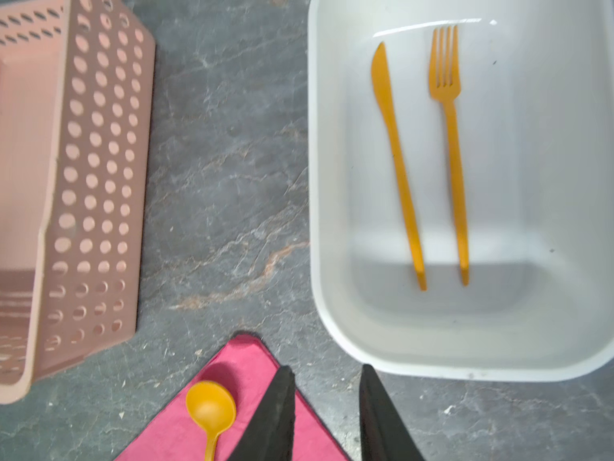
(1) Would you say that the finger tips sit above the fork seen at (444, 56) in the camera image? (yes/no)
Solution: No
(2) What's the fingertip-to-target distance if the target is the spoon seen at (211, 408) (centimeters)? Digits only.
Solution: 16.3
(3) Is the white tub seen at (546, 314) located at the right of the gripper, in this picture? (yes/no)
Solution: Yes
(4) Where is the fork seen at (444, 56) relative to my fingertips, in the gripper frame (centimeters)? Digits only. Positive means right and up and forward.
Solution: [9.6, 10.7, 18.5]
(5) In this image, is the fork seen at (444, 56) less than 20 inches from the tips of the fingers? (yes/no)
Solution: Yes
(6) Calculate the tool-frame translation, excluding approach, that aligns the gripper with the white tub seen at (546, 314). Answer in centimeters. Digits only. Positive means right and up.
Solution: [13.8, -3.0]
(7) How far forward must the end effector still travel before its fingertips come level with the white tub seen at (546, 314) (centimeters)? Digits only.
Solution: 6.4
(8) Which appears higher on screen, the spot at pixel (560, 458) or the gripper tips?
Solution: The gripper tips
